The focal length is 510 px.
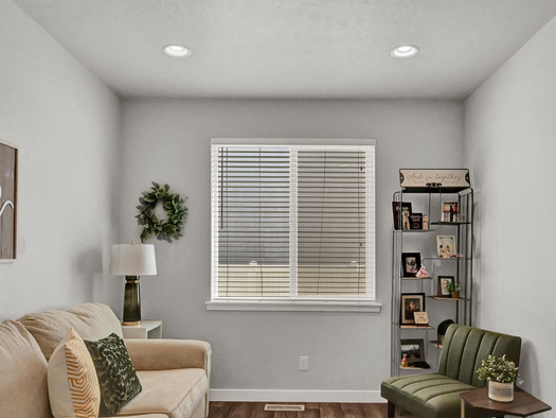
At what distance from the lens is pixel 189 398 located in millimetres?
2713

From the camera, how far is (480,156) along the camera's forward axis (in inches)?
152

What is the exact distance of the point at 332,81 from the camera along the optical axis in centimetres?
389

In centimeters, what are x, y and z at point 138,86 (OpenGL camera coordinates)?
(-108, 93, -407)

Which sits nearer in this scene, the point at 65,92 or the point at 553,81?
the point at 553,81

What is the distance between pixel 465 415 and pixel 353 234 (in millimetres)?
1847

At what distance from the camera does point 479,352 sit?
3170mm

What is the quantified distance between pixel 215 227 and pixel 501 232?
2232 mm

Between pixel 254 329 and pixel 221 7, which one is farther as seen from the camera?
pixel 254 329

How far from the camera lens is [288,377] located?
412 cm

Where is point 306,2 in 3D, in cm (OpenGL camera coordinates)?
(15, 104, -271)

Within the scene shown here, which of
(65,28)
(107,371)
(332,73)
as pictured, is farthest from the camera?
(332,73)

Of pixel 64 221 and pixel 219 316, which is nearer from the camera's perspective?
pixel 64 221

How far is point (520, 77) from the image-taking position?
3207 mm

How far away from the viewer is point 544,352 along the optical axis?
2768 millimetres

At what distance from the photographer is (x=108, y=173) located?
4.03 metres

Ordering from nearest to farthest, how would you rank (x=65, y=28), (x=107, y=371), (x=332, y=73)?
(x=107, y=371)
(x=65, y=28)
(x=332, y=73)

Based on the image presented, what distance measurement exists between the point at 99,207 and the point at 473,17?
2.79 meters

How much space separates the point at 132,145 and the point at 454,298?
288 cm

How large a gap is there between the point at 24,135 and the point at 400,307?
2.81 m

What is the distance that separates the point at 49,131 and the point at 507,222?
9.65 ft

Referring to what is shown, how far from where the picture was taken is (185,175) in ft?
14.1

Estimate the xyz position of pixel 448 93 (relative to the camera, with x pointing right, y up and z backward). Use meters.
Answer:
(1.37, 0.91, -4.14)
